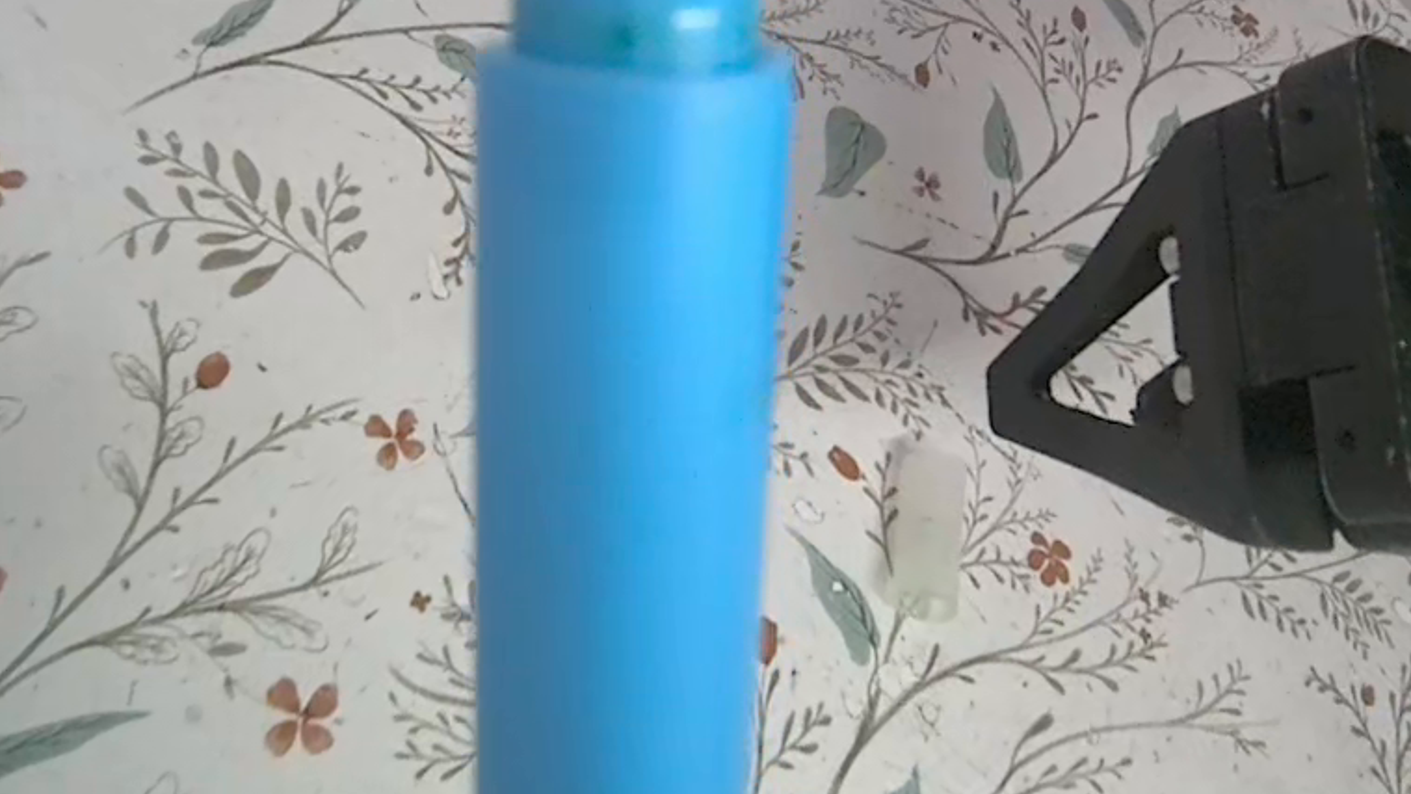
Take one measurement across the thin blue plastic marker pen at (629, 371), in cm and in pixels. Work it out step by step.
Actual size ≈ 1.4 cm
Edge pixels: (478, 370), (771, 372)
Size in pixels = √((771 − 478)² + (372 − 370)²) = 293 px
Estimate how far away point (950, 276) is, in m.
0.35
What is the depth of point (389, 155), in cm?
28.7
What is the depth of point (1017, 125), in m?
0.39
